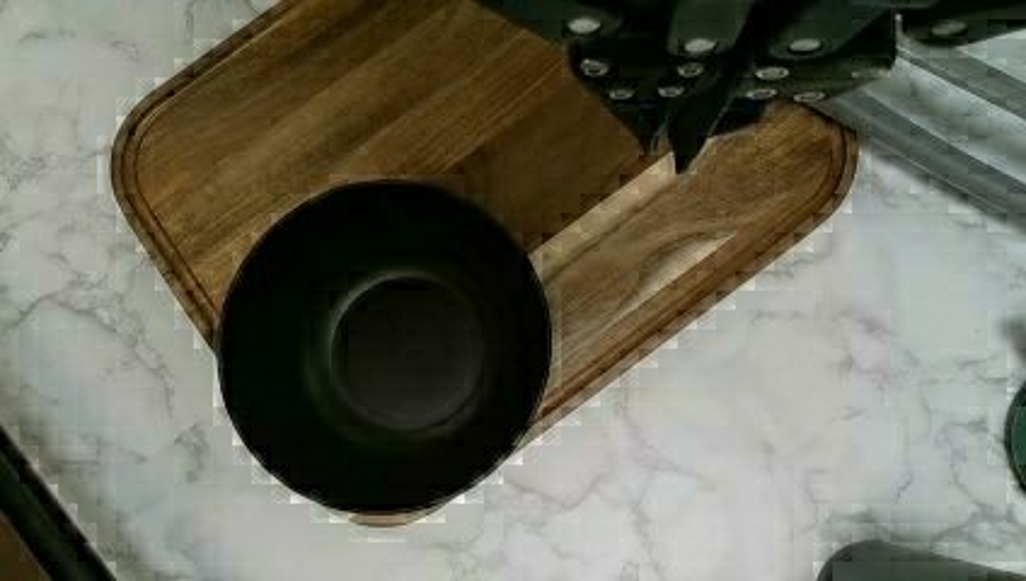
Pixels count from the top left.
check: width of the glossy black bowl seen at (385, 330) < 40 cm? Yes
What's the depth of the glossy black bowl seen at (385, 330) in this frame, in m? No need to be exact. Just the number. 0.44
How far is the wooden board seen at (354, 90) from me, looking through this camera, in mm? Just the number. 468
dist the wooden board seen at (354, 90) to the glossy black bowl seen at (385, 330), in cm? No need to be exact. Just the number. 15
